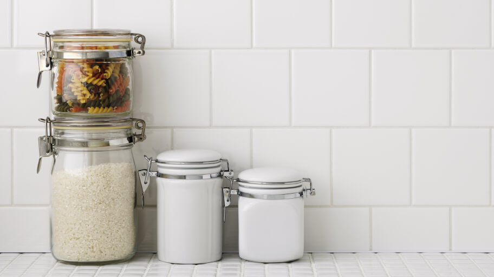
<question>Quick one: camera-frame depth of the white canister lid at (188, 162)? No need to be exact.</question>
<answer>104 centimeters.</answer>
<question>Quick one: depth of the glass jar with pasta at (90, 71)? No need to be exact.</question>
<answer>102 centimeters.</answer>
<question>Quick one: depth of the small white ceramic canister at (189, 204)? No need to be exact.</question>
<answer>104 centimeters.</answer>
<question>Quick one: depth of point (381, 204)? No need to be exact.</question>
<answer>112 centimeters.</answer>
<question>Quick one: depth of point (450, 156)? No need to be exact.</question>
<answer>112 centimeters.</answer>
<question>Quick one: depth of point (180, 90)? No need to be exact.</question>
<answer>112 centimeters.</answer>
